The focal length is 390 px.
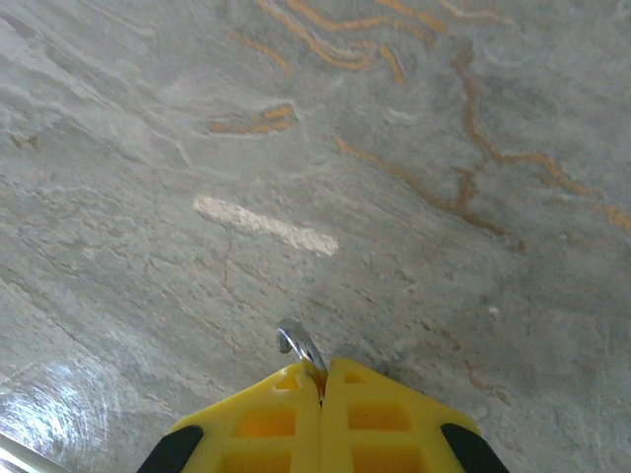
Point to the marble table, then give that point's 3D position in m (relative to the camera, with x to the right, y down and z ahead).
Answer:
(414, 158), at (0.022, -0.017, 0.085)

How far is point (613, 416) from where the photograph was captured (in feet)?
0.30

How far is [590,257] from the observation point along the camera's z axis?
0.264 feet

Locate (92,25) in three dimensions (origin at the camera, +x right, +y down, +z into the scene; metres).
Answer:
(-0.058, -0.055, 0.098)

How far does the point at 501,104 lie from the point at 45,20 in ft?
0.38

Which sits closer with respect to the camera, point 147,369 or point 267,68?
point 267,68

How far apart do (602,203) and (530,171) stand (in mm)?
15

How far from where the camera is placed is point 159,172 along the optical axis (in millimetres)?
108

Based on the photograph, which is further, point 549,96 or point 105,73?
point 105,73

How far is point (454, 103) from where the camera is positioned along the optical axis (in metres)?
0.08

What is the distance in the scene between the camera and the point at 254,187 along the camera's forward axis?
3.95 inches

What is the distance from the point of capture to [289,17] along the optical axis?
0.08m

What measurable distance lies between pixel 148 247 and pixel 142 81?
0.05 metres

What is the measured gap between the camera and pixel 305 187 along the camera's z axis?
9.6 centimetres

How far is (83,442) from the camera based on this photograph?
17.7 cm

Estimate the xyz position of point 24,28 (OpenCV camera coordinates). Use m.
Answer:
(-0.081, -0.058, 0.106)
